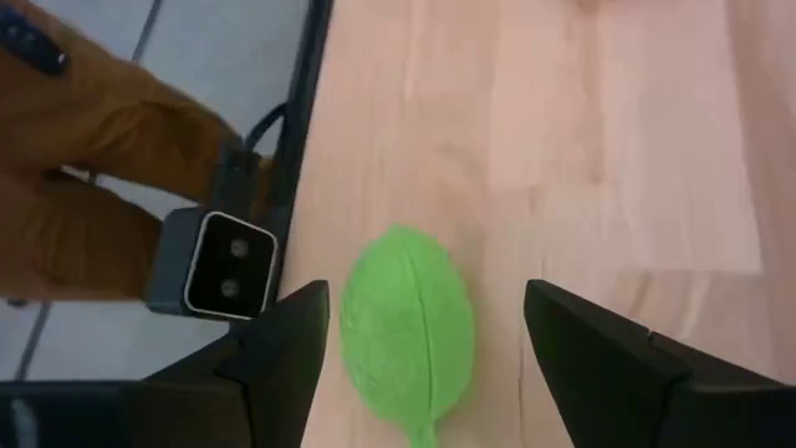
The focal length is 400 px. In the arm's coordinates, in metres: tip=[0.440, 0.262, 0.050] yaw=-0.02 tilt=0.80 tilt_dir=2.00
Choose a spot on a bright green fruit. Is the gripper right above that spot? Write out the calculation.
Bright green fruit: at (408, 335)
Going straight down, the gripper lands at: (465, 311)
Error right in the image ≈ -0.015 m
Error up in the image ≈ -0.009 m
Image right, in the arm's axes = (cos(yaw), sin(yaw)) = (cos(-0.02), sin(-0.02)) = (1.000, -0.020)
Image up, in the arm's axes = (-sin(yaw), cos(yaw)) = (0.020, 1.000)
Move = error right × image right + error up × image up = -0.015 × (1.000, -0.020) + (-0.009) × (0.020, 1.000) = (-0.015, -0.009) m
New position = tip + move = (0.440, 0.262) + (-0.015, -0.009) = (0.425, 0.253) m
Distance to move = √((-0.015)² + (-0.009)²) = 0.017 m
Lined up (within 0.02 m)? 0.017 < 0.02, so yes
